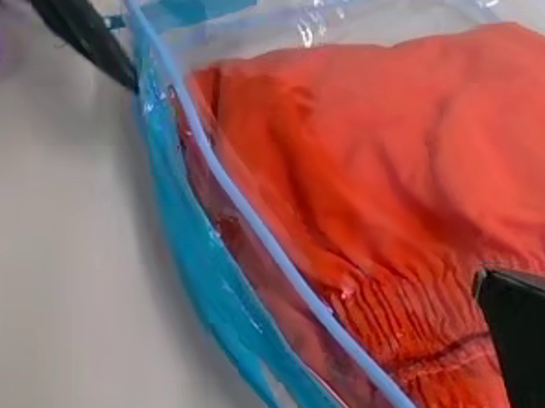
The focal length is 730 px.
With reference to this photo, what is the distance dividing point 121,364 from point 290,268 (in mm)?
59

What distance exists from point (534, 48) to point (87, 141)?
17.2 cm

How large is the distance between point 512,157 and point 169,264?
0.115 meters

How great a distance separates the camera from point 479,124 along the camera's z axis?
0.818ft

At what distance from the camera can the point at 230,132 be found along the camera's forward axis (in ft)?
0.801

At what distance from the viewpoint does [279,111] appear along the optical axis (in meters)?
0.245

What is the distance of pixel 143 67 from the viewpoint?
263 millimetres

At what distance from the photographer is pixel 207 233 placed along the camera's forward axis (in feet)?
0.727

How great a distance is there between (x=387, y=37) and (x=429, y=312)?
0.164m

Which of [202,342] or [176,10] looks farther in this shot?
[176,10]

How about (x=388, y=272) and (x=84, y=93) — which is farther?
(x=84, y=93)

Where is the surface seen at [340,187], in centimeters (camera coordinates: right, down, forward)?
(2.0, -0.5, 22.6)

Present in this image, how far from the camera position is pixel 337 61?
27.3cm

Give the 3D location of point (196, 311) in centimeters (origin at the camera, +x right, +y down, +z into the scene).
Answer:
(-2.4, 3.4, 22.8)

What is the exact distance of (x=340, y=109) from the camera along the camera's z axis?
24.9 centimetres

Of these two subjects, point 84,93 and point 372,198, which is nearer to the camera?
point 372,198

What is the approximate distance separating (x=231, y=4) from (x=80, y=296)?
14.8cm

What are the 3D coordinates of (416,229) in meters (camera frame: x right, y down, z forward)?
(0.042, 0.008, 0.220)

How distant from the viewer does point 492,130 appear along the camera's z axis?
0.248m

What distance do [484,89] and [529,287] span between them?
184mm

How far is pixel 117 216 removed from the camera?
25.1 cm
